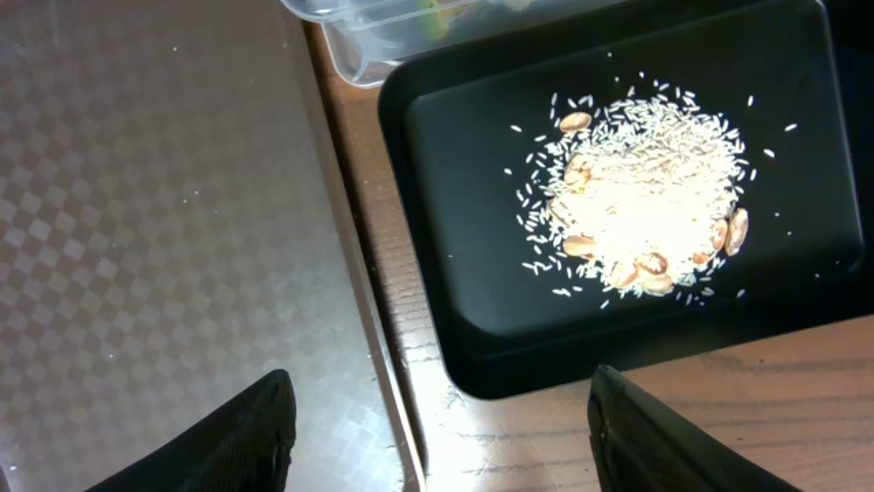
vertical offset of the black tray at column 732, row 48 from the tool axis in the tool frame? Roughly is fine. 7 cm up
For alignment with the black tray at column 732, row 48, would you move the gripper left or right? Right
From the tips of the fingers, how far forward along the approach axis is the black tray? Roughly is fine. 21 cm
